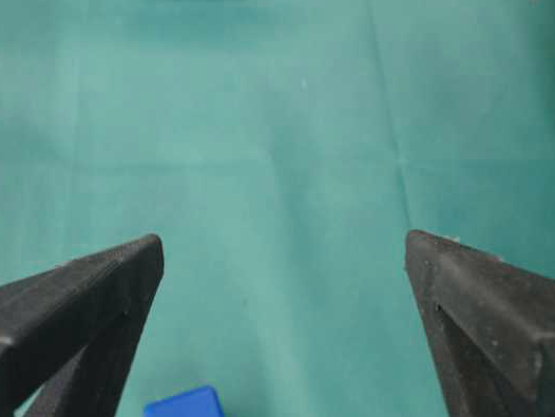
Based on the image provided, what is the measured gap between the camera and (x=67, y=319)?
0.109 meters

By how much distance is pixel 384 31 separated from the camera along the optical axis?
575mm

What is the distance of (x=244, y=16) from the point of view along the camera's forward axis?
0.567m

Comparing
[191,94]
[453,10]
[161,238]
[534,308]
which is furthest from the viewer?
[453,10]

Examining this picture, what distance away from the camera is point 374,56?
561 mm

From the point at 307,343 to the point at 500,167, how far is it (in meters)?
0.208

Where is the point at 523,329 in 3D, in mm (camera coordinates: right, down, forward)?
(33, 16, 91)

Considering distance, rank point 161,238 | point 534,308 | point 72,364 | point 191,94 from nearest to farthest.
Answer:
point 534,308
point 72,364
point 161,238
point 191,94

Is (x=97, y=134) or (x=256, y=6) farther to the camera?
(x=256, y=6)

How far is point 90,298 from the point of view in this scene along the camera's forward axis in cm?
11.9

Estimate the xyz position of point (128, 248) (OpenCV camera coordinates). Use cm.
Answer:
(-3.1, 0.8, 14.2)

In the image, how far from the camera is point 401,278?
469 millimetres

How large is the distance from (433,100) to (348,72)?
0.071 meters

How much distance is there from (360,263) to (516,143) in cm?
16.9

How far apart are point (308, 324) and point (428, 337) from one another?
12.30 inches

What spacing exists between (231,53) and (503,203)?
240 mm

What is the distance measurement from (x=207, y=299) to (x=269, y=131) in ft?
0.463

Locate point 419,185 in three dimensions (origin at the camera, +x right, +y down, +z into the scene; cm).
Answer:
(10.5, -1.7, 50.6)

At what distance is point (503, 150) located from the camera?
1.735 feet

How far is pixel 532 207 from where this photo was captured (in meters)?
0.506

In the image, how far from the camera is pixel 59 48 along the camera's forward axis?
1.752ft

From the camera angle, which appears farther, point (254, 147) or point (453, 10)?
point (453, 10)
